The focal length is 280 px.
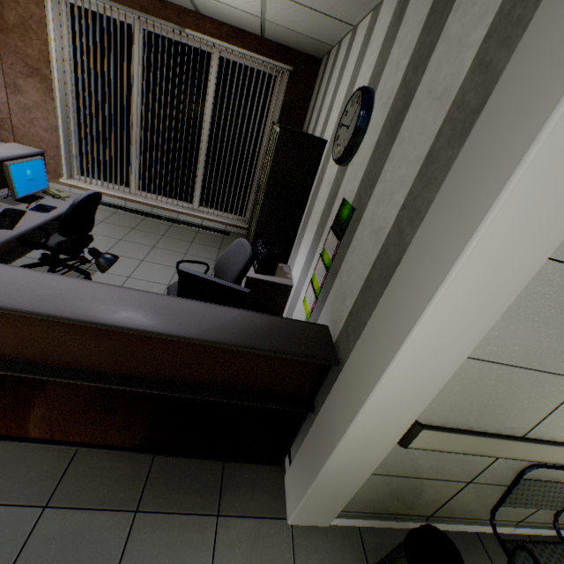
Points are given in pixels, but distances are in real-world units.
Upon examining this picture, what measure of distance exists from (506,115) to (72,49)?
20.1ft

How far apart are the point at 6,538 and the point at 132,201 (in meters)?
5.31

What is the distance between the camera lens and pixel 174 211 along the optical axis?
5781 millimetres

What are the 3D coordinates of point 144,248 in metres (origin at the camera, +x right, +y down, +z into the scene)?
(-2.16, -0.53, 4.45)

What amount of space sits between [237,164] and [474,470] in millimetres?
5274

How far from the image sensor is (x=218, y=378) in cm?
170

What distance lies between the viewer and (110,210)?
5.27 metres

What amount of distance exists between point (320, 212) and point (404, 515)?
8.32ft

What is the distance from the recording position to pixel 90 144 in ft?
16.5

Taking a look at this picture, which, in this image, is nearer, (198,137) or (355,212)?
(355,212)

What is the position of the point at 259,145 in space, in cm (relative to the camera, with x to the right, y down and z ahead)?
(-43, -262, 543)

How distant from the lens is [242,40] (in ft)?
14.7

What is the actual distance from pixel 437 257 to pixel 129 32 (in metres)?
6.00

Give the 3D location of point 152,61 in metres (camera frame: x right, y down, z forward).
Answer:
(-2.04, -3.46, 4.43)

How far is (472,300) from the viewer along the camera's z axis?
40.2 inches

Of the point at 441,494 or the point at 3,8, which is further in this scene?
the point at 3,8

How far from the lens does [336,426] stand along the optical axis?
1.52 meters

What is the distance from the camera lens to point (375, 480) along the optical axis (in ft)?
5.66

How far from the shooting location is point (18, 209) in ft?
9.27

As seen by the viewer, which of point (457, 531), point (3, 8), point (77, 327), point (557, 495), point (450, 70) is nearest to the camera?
point (450, 70)

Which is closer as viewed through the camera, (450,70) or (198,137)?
(450,70)

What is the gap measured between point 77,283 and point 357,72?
2.85 m

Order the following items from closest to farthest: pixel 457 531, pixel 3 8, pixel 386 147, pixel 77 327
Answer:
1. pixel 77 327
2. pixel 386 147
3. pixel 457 531
4. pixel 3 8
